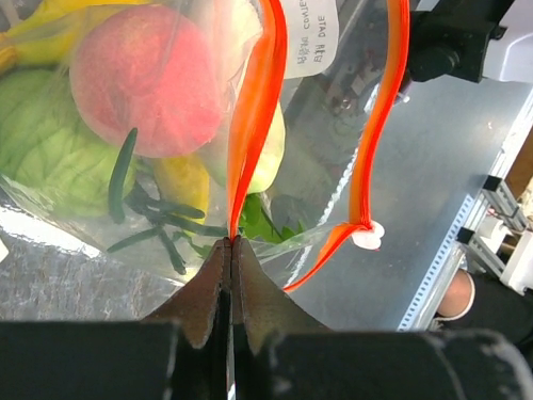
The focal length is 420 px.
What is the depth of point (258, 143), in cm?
14.5
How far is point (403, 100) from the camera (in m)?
0.551
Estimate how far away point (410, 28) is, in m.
0.410
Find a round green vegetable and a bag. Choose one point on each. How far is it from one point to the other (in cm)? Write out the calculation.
Round green vegetable: pixel (36, 141), depth ≈ 21.8 cm
Bag: pixel (117, 106), depth ≈ 19.3 cm
Difference across the image ≈ 5.1 cm
Depth difference = 21.8 − 19.3 = 2.5 cm
Distance = √(difference across the image² + depth difference²) = √(5.1² + 2.5²) = 5.7 cm
